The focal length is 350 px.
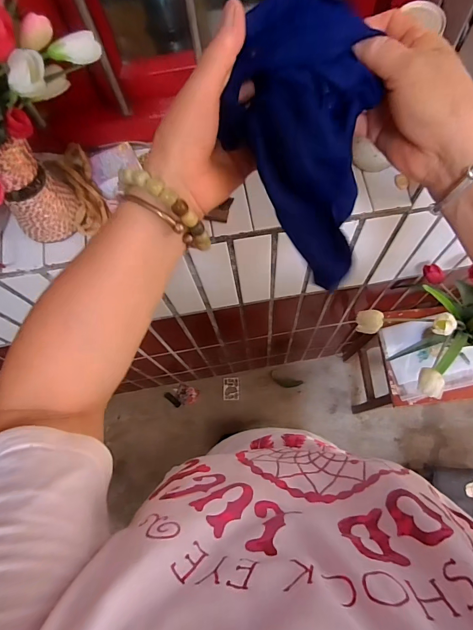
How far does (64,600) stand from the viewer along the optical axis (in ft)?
0.553

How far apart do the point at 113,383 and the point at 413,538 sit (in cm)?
26.0

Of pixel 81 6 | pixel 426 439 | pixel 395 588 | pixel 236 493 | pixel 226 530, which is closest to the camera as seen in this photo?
pixel 395 588

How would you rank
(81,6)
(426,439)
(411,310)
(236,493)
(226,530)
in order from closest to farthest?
(226,530)
(236,493)
(81,6)
(411,310)
(426,439)

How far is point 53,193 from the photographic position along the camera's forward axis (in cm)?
49.8

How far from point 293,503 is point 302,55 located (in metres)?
0.321

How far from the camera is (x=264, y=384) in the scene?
1.311 metres

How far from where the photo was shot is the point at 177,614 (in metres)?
0.168

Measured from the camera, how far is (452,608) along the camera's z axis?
0.555 ft

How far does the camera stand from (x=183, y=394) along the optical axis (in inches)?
52.33

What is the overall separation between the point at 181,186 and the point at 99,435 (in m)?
0.232

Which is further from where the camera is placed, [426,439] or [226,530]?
[426,439]

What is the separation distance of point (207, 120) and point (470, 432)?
4.519 ft

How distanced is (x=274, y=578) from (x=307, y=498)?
92 mm

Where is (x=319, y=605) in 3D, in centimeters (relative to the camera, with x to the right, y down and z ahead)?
(4.0, 14.1, 16.3)

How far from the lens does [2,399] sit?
0.919 ft

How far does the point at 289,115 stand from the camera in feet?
0.804

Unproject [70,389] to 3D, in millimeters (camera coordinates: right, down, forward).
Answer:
(-130, 60, 287)

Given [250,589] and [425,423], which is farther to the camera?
[425,423]

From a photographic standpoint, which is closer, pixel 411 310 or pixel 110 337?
pixel 110 337

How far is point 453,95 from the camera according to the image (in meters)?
0.224

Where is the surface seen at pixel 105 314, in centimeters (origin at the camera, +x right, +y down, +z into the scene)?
(-9.5, 0.1, 26.8)

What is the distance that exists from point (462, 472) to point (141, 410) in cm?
108.9
